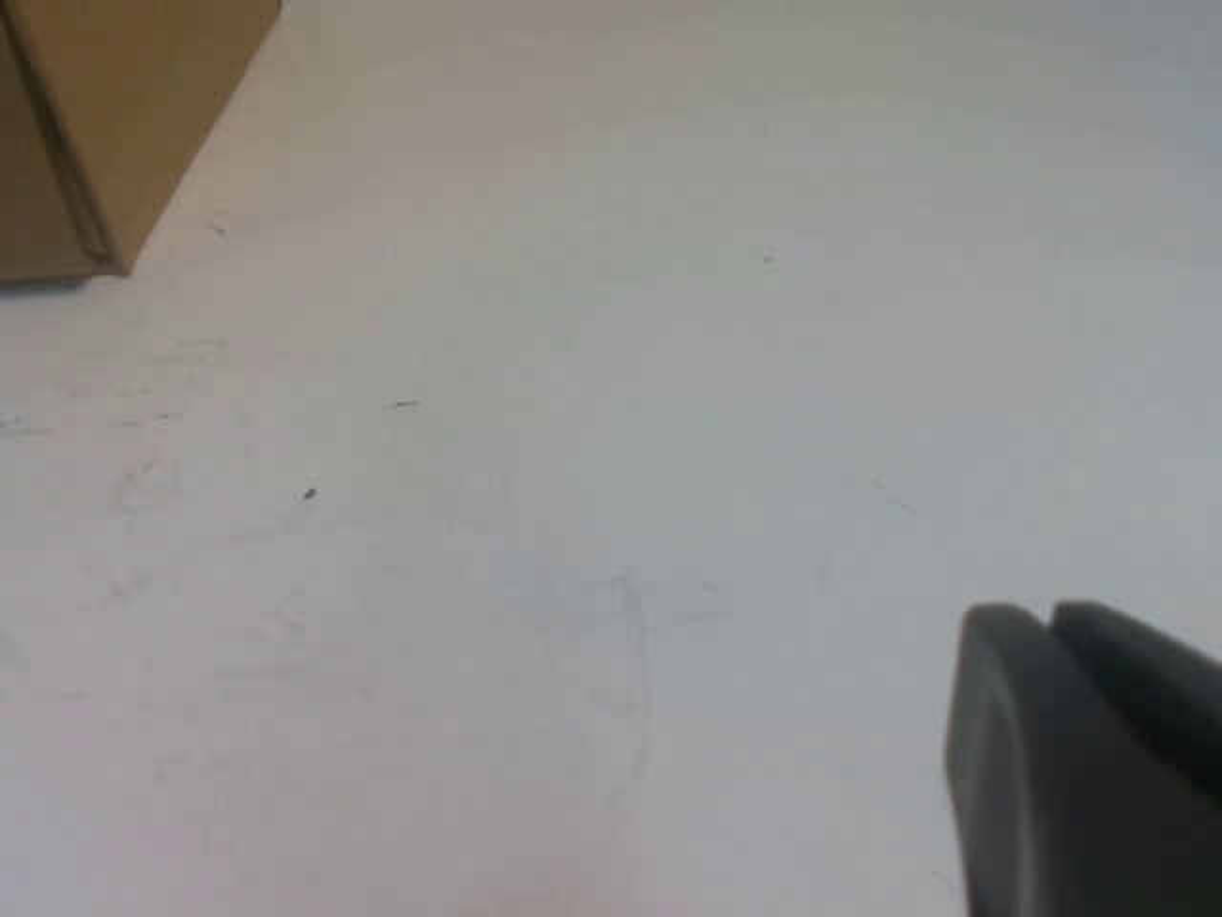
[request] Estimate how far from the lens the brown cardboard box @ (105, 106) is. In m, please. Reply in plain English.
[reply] The depth at the brown cardboard box @ (105, 106) is 0.450m.
